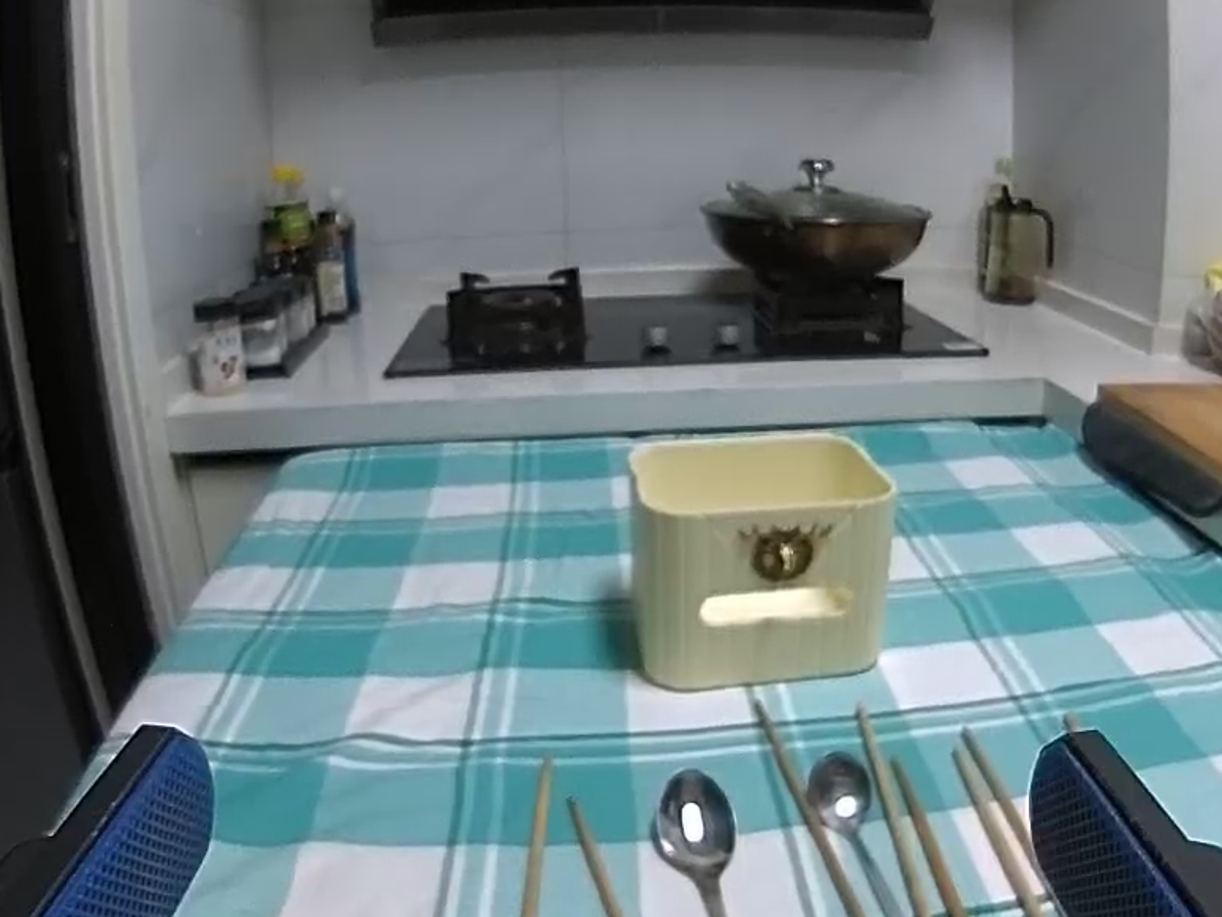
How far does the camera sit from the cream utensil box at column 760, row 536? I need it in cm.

58.0 cm

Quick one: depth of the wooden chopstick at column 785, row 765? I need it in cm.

53.2 cm

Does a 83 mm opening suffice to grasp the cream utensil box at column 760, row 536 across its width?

no

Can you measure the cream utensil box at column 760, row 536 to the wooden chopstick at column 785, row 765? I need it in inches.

5.4 in

